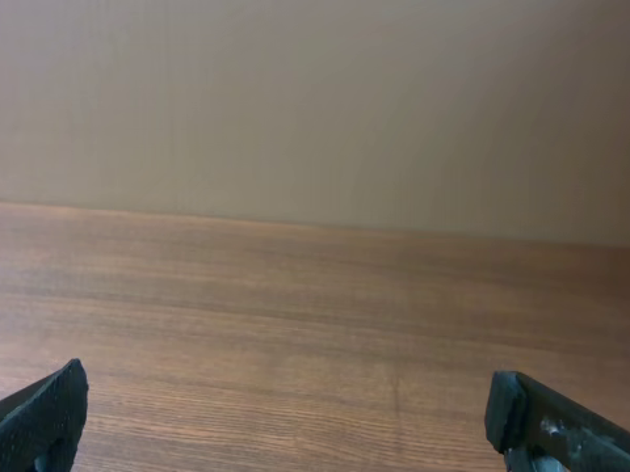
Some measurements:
Operator: Camera-to-spot at 349,101 range, in m? Use a full sentence.
Robot: Measured from the camera, the spot at 349,101 is 0.560 m away.
Operator: I need to know if the spot at 246,447 is closer than 0.48 m to the camera. Write 1 for yes and 0 for no.
Robot: 1
Operator: Which is nearer to us in this shot, the spot at 621,376 or the spot at 515,237? Use a full sentence.
Robot: Between the spot at 515,237 and the spot at 621,376, the nearer to the camera turns out to be the spot at 621,376.
Operator: Distance of the spot at 222,383 from the lens, in m? Use a full sentence.
Robot: The picture puts the spot at 222,383 at a depth of 0.340 m.
